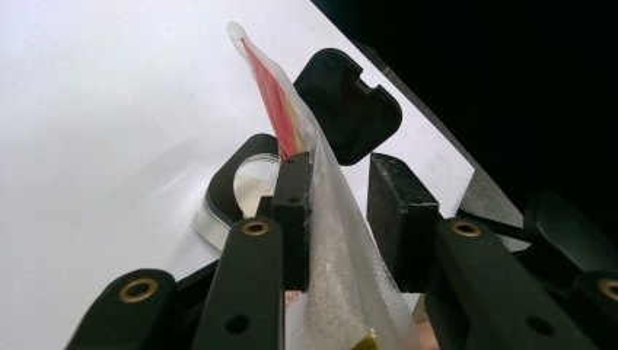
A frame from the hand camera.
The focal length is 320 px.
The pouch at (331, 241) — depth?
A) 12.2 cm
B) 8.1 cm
B
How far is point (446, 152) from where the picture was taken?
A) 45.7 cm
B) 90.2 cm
A
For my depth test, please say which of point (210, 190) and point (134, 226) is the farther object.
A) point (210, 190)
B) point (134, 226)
B
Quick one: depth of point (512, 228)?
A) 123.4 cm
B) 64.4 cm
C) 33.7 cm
A
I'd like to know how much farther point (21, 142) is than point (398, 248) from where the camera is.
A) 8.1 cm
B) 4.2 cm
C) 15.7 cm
C
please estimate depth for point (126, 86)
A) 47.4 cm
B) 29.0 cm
B
